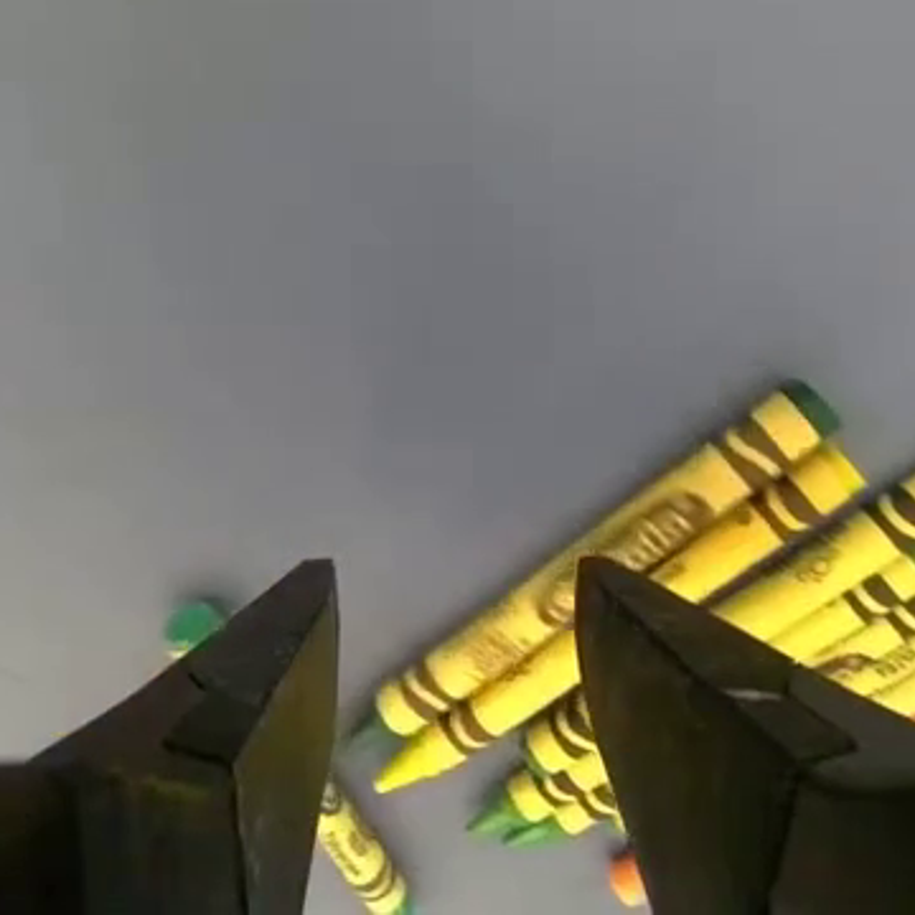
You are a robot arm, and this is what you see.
How far are the pincers' tips from the yellow-green crayons at (695, 573), in cm? A rough figure will do. Format: JSON
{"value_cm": 4}

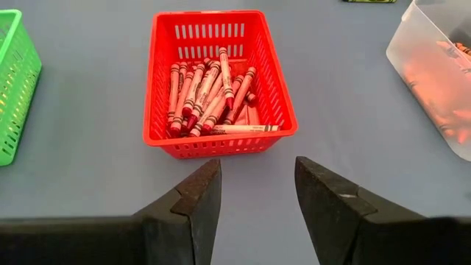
How far are the pincers' tips from the red tray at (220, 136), in cm? A rough figure will do. Format: JSON
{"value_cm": 7}

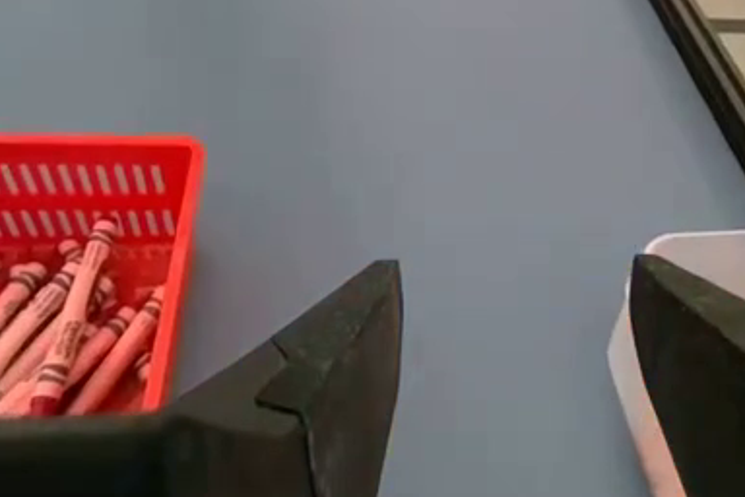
How far are the pincers' tips from the red tray at (20, 181), in cm? A rough figure will do. Format: JSON
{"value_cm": 24}

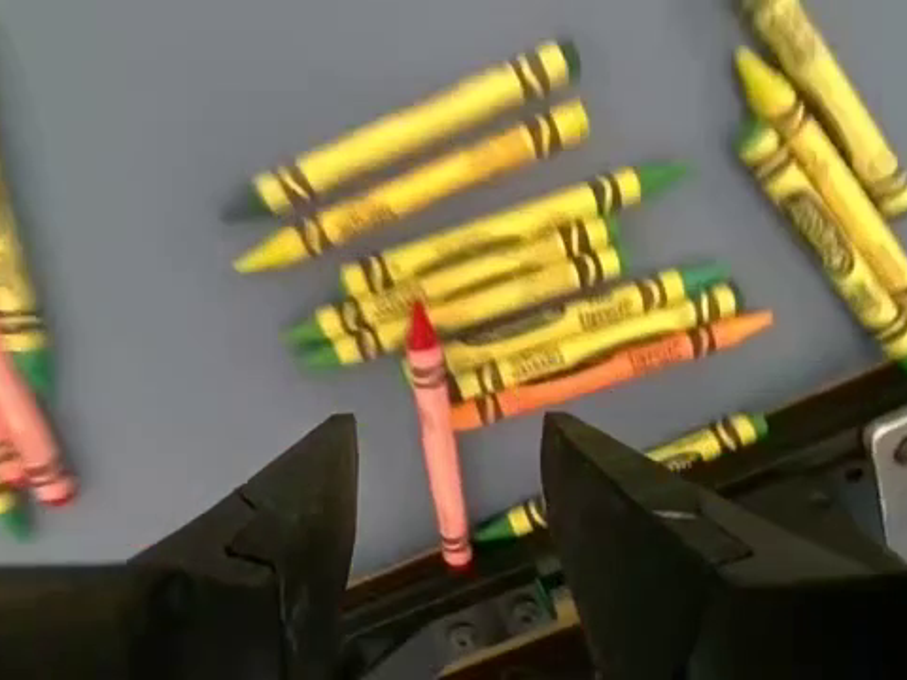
How far are the pincers' tips from the black table rail at (853, 493), in cm? A rough figure will do. Format: JSON
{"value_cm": 12}

